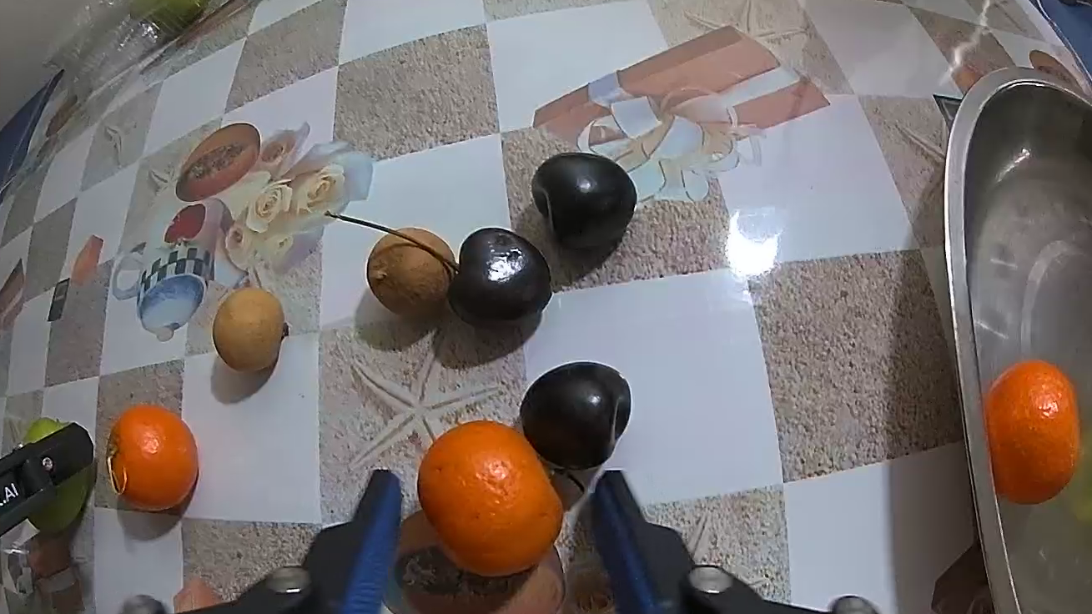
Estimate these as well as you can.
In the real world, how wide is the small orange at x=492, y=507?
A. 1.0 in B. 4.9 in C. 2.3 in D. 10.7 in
A
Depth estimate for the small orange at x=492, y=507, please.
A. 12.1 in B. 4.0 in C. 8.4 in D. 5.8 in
B
